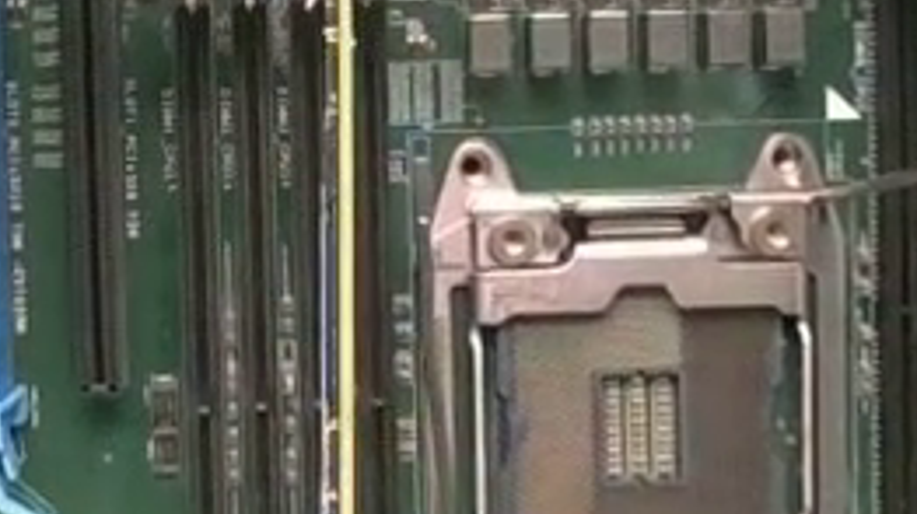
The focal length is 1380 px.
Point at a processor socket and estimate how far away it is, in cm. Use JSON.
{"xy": [635, 347], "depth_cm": 24.4}
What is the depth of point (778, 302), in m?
0.242
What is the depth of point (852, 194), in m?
0.248
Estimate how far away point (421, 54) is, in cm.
24.5
